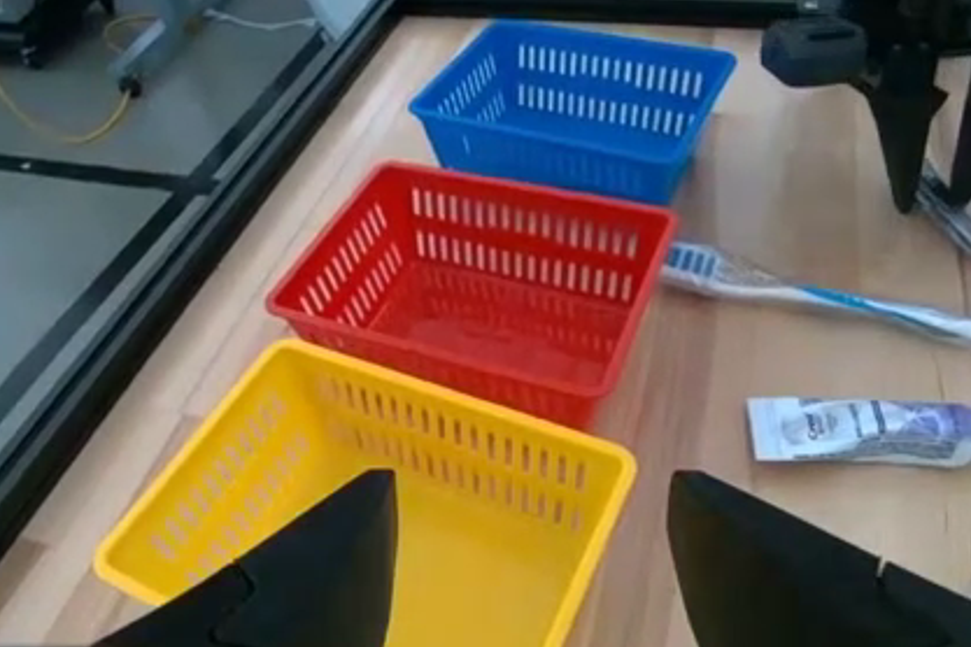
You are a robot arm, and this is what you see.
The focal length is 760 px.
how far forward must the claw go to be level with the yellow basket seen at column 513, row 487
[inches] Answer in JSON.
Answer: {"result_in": 6.3}
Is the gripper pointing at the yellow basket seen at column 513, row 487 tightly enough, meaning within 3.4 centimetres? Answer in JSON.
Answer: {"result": false}
